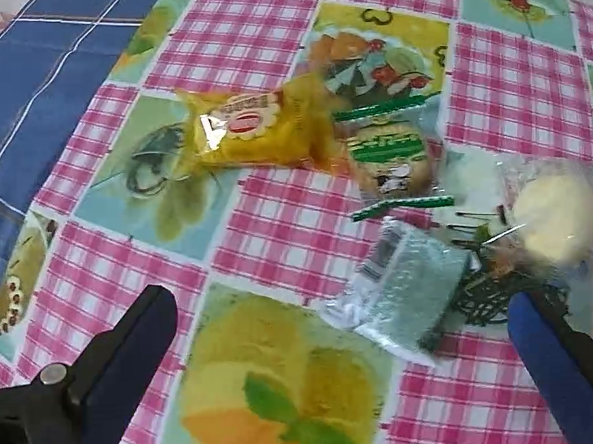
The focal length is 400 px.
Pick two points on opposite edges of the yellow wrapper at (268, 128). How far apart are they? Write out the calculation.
Physical span ≈ 9.2 cm
Opposite edges: (189, 140), (331, 120)
Span in the image = √((331 − 189)² + (140 − 120)²) = 143 px
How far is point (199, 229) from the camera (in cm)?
24.2
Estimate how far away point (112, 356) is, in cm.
7.0
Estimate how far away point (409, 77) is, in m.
0.296
